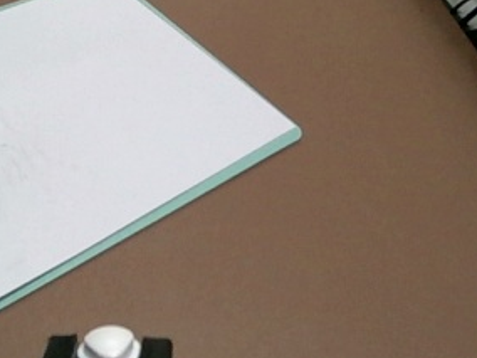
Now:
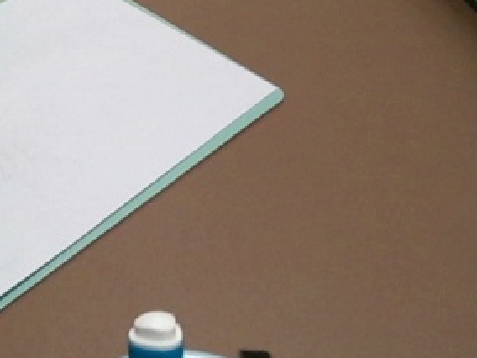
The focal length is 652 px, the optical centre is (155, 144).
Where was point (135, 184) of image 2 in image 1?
[147, 202]
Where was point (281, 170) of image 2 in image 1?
[290, 209]
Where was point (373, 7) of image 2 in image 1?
[399, 59]
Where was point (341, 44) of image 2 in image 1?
[363, 91]
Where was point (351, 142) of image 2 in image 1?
[361, 191]
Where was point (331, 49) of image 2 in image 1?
[353, 95]
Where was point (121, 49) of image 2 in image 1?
[149, 64]
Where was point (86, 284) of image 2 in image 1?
[88, 296]
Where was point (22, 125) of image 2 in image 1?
[43, 126]
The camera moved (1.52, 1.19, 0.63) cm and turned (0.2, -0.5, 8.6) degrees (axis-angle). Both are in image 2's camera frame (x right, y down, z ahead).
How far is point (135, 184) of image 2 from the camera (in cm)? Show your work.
Match in image 1: (147, 202)
Lens distortion: small
Corrected for the turn = (147, 202) rotated by (-0.2, 0.5, -8.6) degrees = (162, 204)
Disparity in x = 162 - 135 = 27 px
Pixels from centre = 162 - 155 = 7 px
Depth = (focal length * move right - pixels from centre * move ahead) / disparity = (652 * 1.52 - 7 * 0.63) / 27 = (991.04 - 4.41) / 27 = 986.63 / 27 = 36.5 cm
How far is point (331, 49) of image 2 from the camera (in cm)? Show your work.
Match in image 1: (353, 95)
Lens distortion: small
Corrected for the turn = (353, 95) rotated by (-0.2, 0.5, -8.6) degrees = (350, 68)
Disparity in x = 350 - 331 = 19 px
Pixels from centre = 350 - 155 = 195 px
Depth = (focal length * move right - pixels from centre * move ahead) / disparity = (652 * 1.52 - 195 * 0.63) / 19 = (991.04 - 122.85) / 19 = 868.19 / 19 = 45.7 cm
